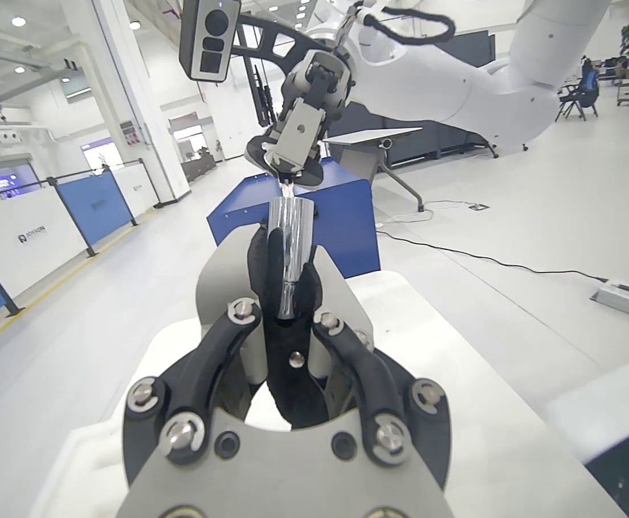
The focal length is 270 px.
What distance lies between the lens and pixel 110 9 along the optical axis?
371.3 centimetres

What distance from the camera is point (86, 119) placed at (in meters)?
4.731

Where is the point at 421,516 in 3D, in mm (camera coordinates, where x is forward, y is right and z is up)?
(51, 20, -48)

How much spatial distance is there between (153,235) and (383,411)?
4477 millimetres

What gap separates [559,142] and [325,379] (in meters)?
5.072

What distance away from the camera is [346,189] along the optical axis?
2.111ft

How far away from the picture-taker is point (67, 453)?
0.325m

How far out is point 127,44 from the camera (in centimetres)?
414.8

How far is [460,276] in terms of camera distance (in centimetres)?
160.6

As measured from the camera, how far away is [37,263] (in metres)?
2.765

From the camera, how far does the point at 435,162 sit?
407.8 centimetres

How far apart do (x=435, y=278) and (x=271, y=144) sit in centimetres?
164.5

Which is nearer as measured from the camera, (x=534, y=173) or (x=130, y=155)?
(x=534, y=173)

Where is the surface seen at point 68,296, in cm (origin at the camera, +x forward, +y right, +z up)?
(247.8, -249.8, -39.0)

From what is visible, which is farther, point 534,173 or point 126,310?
point 534,173

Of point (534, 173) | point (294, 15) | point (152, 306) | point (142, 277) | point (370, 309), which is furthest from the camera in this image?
point (294, 15)

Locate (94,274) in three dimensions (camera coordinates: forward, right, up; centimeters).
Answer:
(293.0, -258.9, -18.2)

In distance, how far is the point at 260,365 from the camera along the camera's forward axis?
9.5cm

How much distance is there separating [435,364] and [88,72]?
6.292 meters

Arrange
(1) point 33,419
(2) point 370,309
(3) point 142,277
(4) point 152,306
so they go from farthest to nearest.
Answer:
(3) point 142,277 → (4) point 152,306 → (1) point 33,419 → (2) point 370,309

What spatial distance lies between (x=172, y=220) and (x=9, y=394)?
11.307ft

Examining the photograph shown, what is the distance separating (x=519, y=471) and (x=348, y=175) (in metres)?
0.671

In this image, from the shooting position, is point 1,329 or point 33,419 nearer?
point 33,419
